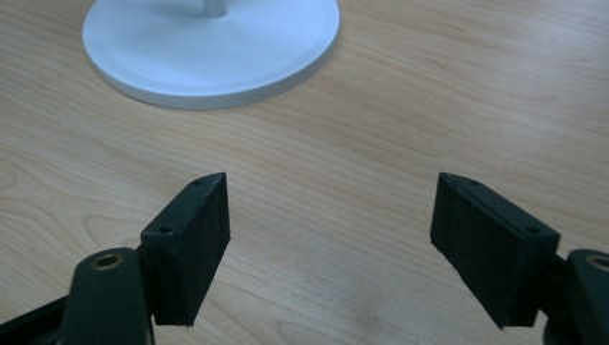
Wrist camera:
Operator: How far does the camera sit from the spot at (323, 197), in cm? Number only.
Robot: 17.8
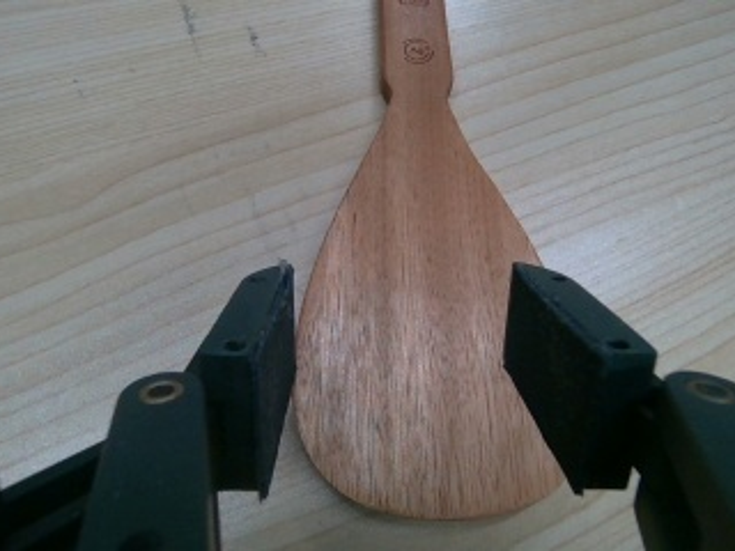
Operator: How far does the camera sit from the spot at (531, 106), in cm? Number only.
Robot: 18.1
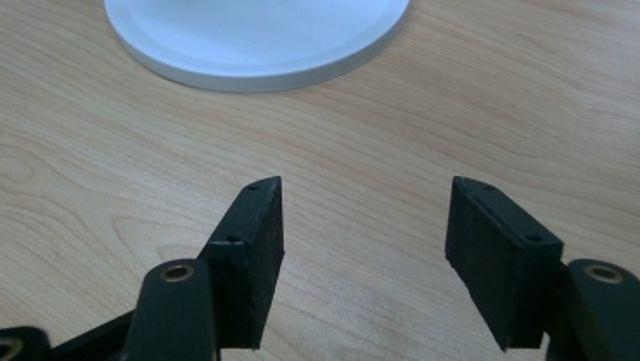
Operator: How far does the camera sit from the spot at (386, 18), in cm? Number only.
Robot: 23.4
